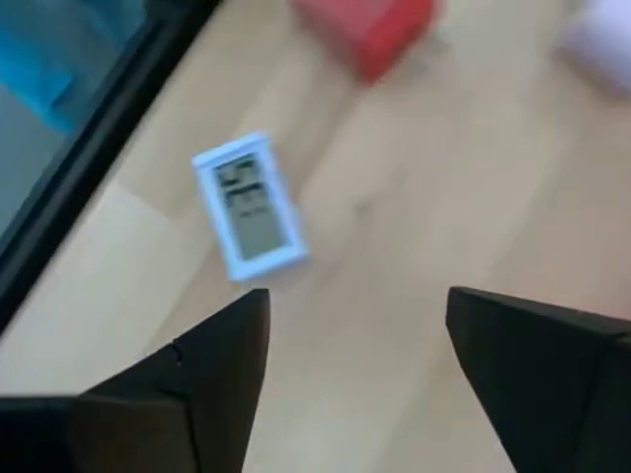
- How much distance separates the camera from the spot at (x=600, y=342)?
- About 62 millimetres
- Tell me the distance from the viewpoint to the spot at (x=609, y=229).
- About 188 millimetres
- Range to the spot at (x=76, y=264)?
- About 220 millimetres
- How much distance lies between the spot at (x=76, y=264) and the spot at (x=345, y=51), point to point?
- About 171 millimetres
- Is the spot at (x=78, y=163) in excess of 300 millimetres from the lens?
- No
